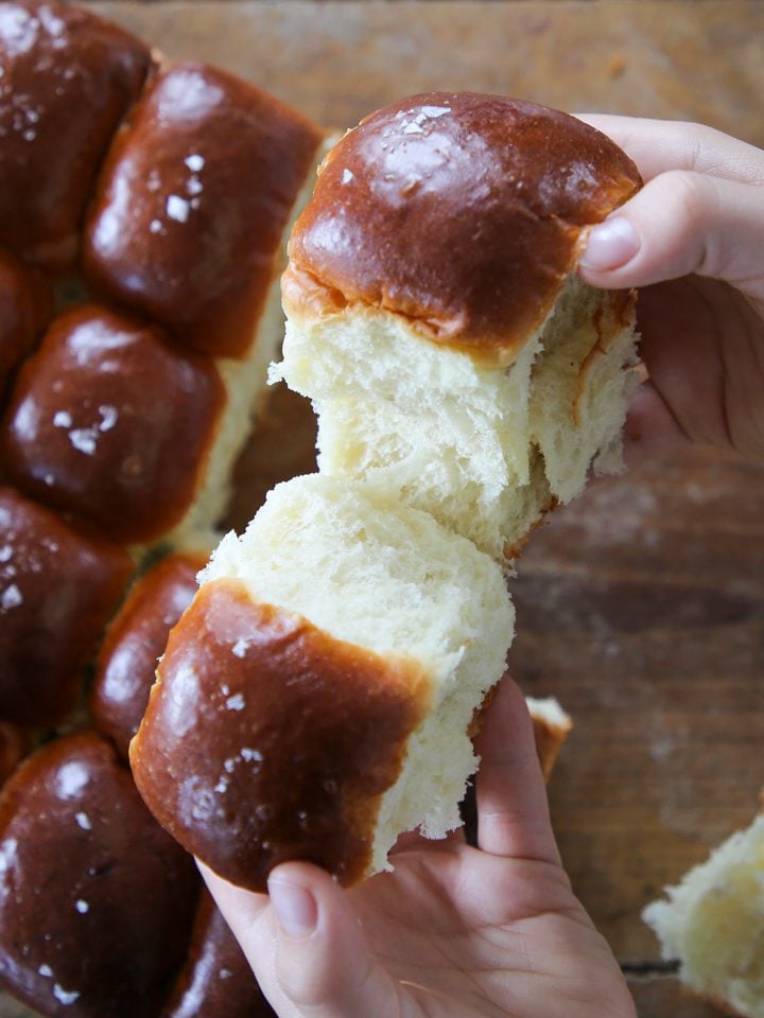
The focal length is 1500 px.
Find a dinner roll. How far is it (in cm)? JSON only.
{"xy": [463, 310], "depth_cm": 24.7}
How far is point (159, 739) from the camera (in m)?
0.26
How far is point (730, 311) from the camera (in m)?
0.32
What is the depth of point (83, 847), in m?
0.32
